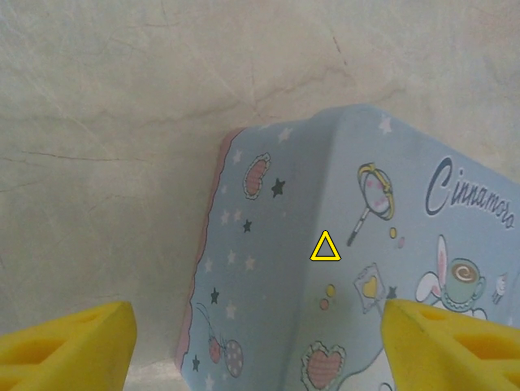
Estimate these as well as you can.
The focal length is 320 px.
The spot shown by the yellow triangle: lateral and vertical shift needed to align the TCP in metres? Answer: right 0.017, up 0.025
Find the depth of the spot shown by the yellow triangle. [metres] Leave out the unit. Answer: 0.082
